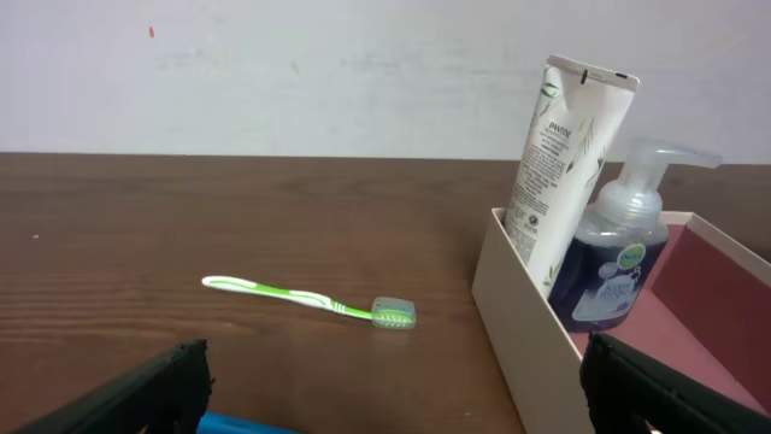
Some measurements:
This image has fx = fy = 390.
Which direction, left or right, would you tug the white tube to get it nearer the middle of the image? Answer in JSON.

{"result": "left"}

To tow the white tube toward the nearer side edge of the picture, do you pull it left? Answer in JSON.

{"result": "no"}

